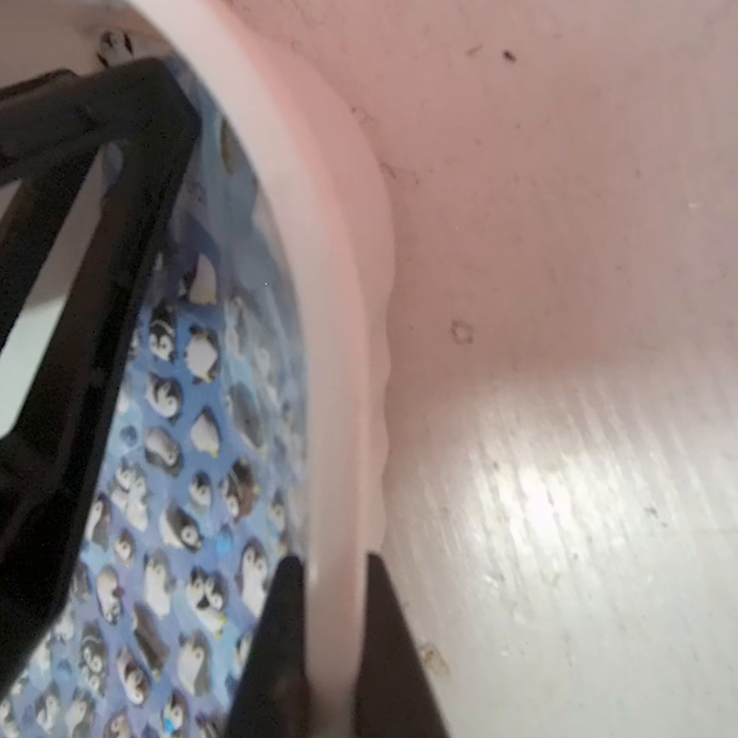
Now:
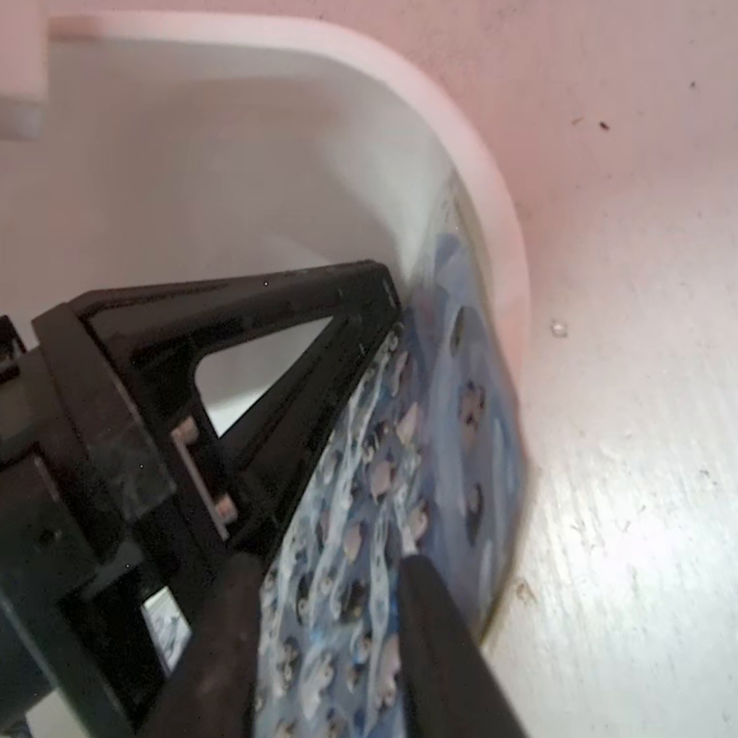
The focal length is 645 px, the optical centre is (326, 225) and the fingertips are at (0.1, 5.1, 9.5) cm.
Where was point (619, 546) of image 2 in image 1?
[547, 604]
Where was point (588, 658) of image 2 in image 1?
out of view
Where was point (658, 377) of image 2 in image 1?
[590, 390]
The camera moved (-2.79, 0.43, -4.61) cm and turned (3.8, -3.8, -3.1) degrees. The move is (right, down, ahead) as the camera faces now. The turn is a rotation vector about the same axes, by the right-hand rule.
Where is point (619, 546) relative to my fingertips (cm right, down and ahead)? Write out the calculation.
Match in image 1: (547, 604)
Lens distortion: small
Corrected for the turn = (547, 604) rotated by (-3.8, 3.8, 3.1) degrees = (583, 688)
Disparity in y = 688 − 546 = 142 px
Pixels from centre = 688 − 225 = 463 px
Depth = (focal length × move down − pixels from centre × move ahead) ÷ disparity = (645 × 0.43 − 463 × (-4.61)) ÷ 142 = (277.35 − (-2134.43)) ÷ 142 = 2411.78 ÷ 142 = 17.0 cm
Right of the camera ≈ 7.8 cm
Down from the camera ≈ 7.9 cm
Offset = (right, down, depth) − fingertips = (7.8, 7.9, 17.0) − (0.1, 5.1, 9.5) = (7.7, 2.8, 7.5) cm
Between the fingers? no
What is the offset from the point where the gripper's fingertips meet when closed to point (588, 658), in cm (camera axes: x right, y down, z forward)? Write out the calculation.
Match in image 1: out of view, so can't triangulate
Depth ≈ 17.4 cm
Right of the camera ≈ 7.1 cm
Down from the camera ≈ 10.9 cm
Offset = (right, down, depth) − fingertips = (7.1, 10.9, 17.4) − (0.1, 5.1, 9.5) = (7.0, 5.8, 7.9) cm
Between the fingers? no
